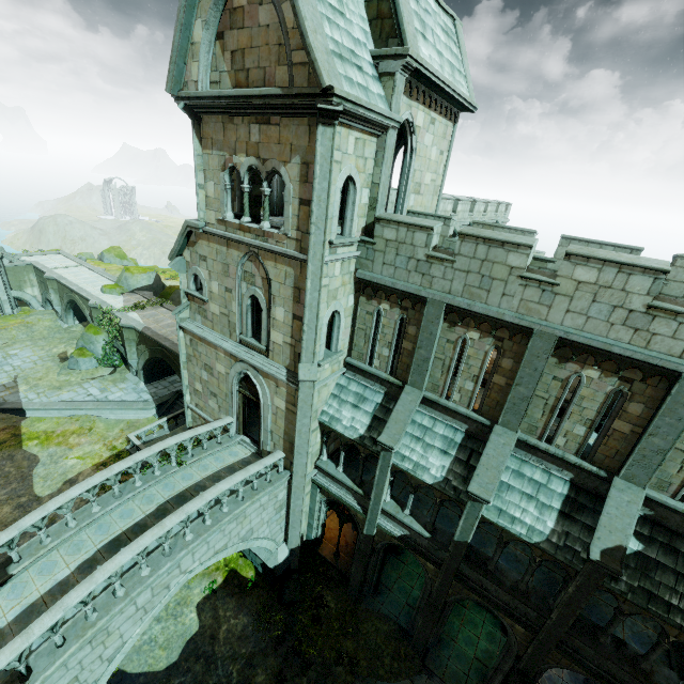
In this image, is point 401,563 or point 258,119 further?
point 401,563

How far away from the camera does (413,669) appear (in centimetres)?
1385

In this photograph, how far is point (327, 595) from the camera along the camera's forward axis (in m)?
15.8

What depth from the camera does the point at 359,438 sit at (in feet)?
42.8

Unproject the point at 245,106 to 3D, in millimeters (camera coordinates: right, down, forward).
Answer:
(-2819, -6869, 9969)

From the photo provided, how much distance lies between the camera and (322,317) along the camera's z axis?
11805 mm

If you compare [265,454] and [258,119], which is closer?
[258,119]

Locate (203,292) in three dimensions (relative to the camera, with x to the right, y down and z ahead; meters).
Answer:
(-5.82, -2.09, 14.38)

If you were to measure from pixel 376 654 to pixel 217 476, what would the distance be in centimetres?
990

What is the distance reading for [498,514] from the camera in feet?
34.7

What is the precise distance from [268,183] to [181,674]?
18236 millimetres

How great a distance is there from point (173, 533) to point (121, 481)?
11256mm

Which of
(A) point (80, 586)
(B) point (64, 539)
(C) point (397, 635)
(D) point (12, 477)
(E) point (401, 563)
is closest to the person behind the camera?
(A) point (80, 586)

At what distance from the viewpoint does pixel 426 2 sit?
1148cm

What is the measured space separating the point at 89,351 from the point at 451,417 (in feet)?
94.4

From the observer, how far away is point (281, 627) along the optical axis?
1466cm

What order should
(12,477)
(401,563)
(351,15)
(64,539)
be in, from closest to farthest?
1. (351,15)
2. (64,539)
3. (401,563)
4. (12,477)

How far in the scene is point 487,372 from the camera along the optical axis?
46.5 feet

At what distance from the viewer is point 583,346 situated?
9086 mm

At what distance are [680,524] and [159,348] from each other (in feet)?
84.8

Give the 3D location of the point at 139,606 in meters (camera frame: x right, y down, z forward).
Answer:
(-5.75, 7.50, 9.70)

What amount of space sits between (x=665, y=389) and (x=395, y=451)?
772 cm
